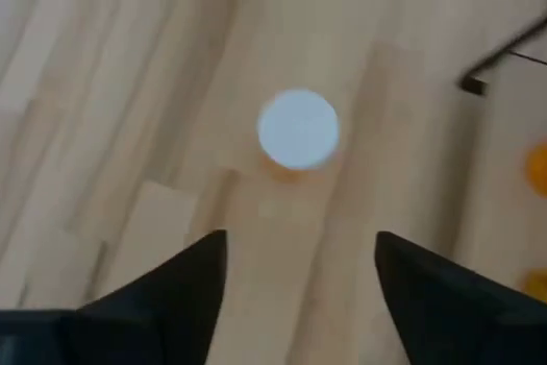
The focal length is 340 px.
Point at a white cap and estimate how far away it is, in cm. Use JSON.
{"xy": [299, 126], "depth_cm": 18.7}
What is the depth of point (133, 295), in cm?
6.4
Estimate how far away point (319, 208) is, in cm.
25.4
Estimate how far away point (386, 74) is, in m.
0.272
